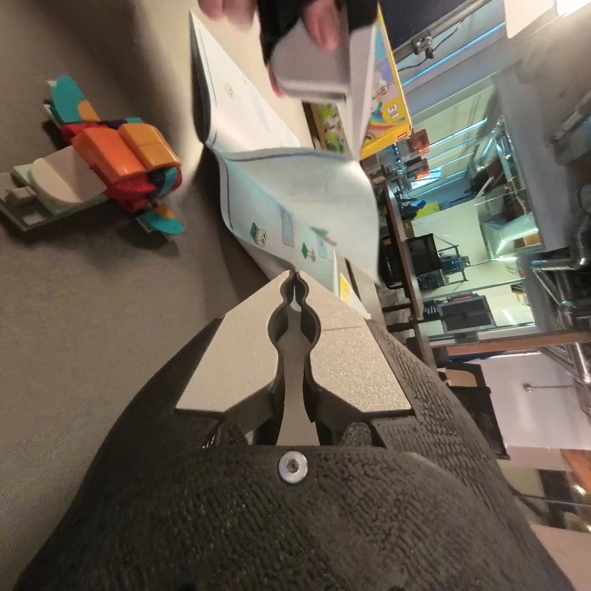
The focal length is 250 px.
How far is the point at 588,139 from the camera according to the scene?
2.920 meters

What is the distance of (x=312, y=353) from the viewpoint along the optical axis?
82mm

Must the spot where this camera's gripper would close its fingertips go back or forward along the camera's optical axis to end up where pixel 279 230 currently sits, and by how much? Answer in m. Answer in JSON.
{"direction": "forward", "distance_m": 0.057}

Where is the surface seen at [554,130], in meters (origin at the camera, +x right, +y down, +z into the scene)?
(3.744, -2.385, 3.588)

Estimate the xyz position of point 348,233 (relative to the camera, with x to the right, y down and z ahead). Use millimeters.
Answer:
(40, -47, 189)

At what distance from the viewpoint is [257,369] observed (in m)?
0.076

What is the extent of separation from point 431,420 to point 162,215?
137mm

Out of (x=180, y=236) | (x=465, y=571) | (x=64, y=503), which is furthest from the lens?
(x=180, y=236)

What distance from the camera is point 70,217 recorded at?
9.8 centimetres

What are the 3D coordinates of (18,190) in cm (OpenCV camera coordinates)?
(-8.8, -3.3, 7.9)

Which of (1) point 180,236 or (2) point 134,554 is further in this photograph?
(1) point 180,236

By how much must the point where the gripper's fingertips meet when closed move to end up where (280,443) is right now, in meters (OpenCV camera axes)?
(-0.010, 0.115, 0.017)

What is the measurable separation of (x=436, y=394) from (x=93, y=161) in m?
0.135

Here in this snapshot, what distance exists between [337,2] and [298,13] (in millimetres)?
21

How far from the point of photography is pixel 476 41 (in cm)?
367.0

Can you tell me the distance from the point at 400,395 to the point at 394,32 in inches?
96.36

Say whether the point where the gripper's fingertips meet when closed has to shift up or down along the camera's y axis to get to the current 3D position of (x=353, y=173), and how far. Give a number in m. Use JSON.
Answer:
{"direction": "up", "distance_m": 0.073}

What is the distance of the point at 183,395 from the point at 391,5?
2.396 m

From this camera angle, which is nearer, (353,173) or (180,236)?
(180,236)

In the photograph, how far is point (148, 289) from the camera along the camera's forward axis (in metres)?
0.118

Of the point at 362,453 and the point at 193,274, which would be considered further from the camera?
the point at 193,274

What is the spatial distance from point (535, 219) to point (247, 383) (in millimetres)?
5343

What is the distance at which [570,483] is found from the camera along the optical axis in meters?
4.653

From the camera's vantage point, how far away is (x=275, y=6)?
139 millimetres

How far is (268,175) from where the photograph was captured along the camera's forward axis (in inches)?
6.72

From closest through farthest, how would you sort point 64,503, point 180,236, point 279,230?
point 64,503, point 180,236, point 279,230

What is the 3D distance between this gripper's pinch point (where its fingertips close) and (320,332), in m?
0.069
